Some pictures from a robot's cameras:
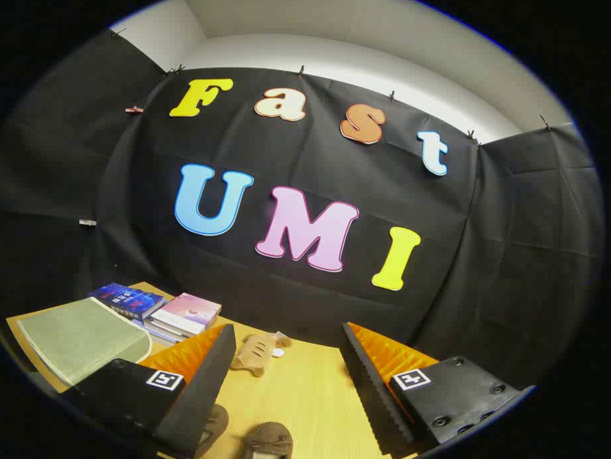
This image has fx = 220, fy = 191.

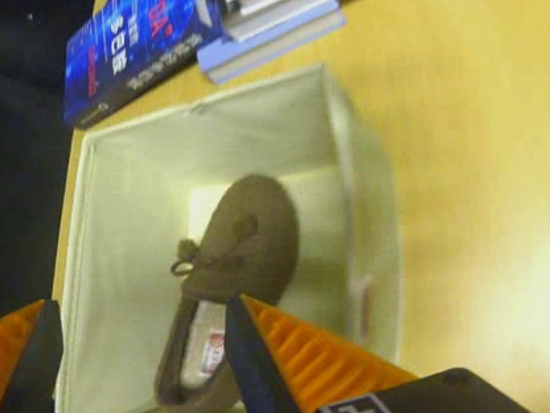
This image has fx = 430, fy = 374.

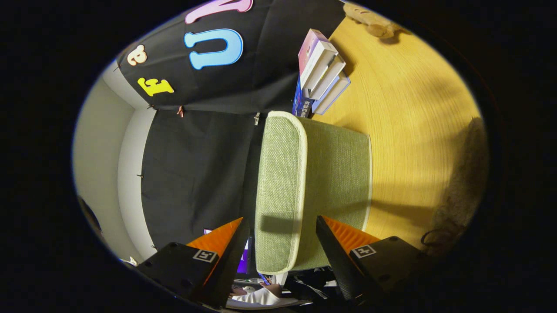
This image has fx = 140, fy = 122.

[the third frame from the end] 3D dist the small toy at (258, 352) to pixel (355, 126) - 1047 millimeters
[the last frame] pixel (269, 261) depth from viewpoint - 153 millimeters
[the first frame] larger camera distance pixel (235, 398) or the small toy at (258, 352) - the small toy at (258, 352)
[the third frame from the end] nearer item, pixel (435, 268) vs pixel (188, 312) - pixel (188, 312)
